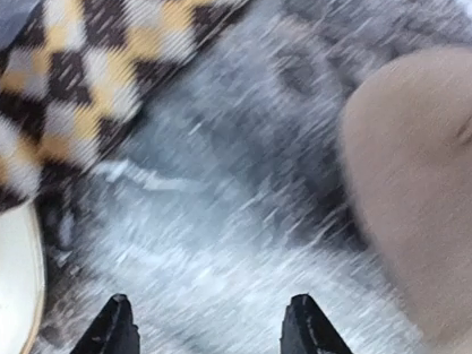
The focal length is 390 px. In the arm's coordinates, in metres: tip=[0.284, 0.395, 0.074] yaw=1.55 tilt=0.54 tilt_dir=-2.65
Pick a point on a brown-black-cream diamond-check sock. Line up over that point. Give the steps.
Brown-black-cream diamond-check sock: pixel (6, 126)
Where the gripper would land: (261, 240)
Error right in the image ≈ -0.090 m
Error up in the image ≈ 0.043 m
Image right, in the arm's axes = (cos(yaw), sin(yaw)) = (cos(1.55), sin(1.55)) = (0.021, 1.000)
Image up, in the arm's axes = (-sin(yaw), cos(yaw)) = (-1.000, 0.021)
Move = error right × image right + error up × image up = -0.090 × (0.021, 1.000) + 0.043 × (-1.000, 0.021) = (-0.045, -0.089) m
Goal = tip + move = (0.284, 0.395) + (-0.045, -0.089) = (0.239, 0.306) m
Distance to move = √((-0.045)² + (-0.089)²) = 0.100 m
Lined up to begin with (within 0.02 m)? 0.100 ≥ 0.02, so no
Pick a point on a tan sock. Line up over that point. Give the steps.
Tan sock: pixel (463, 171)
Where the gripper would land: (261, 240)
Error right in the image ≈ 0.071 m
Error up in the image ≈ 0.028 m
Image right, in the arm's axes = (cos(yaw), sin(yaw)) = (cos(1.55), sin(1.55)) = (0.021, 1.000)
Image up, in the arm's axes = (-sin(yaw), cos(yaw)) = (-1.000, 0.021)
Move = error right × image right + error up × image up = 0.071 × (0.021, 1.000) + 0.028 × (-1.000, 0.021) = (-0.027, 0.072) m
Goal = tip + move = (0.284, 0.395) + (-0.027, 0.072) = (0.257, 0.467) m
Distance to move = √((-0.027)² + 0.072²) = 0.077 m
Lined up to begin with (within 0.02 m)? 0.077 ≥ 0.02, so no
